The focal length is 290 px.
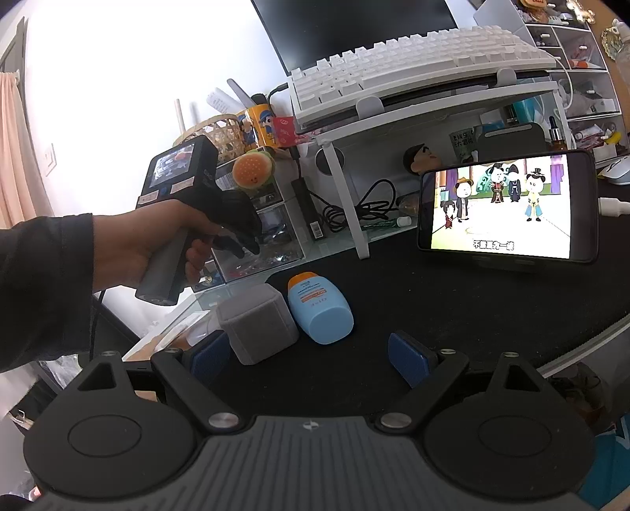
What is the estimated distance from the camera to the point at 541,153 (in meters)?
0.147

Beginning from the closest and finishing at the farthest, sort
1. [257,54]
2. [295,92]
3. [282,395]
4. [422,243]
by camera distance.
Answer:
[282,395] < [422,243] < [295,92] < [257,54]

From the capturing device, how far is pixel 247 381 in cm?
18.6

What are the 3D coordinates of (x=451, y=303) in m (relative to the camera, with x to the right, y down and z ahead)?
(0.096, 0.026, 0.183)

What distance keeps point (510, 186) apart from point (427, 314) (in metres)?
0.115

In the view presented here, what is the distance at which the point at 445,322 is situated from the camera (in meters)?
0.166

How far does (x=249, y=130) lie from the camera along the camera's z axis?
0.464m

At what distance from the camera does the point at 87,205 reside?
0.655m

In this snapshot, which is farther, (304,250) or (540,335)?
(304,250)

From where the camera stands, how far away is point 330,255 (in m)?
0.407

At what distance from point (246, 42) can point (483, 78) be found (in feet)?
1.580

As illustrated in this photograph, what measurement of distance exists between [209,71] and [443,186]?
21.91 inches

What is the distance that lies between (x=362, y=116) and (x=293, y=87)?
11.4 centimetres

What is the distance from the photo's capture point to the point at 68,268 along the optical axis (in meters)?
0.160

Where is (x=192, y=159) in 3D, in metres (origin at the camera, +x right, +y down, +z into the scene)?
(-0.121, -0.108, 0.269)

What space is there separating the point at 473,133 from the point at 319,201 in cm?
33.2

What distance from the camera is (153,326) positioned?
0.753m

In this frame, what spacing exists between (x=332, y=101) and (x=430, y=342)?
0.251 m

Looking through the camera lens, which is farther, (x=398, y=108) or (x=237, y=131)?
(x=237, y=131)

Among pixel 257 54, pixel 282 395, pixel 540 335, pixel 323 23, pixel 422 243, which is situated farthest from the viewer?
pixel 257 54

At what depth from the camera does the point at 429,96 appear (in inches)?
10.46

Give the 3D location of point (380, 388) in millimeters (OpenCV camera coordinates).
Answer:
(36, 64, 139)

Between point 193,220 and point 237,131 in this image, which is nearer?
point 193,220
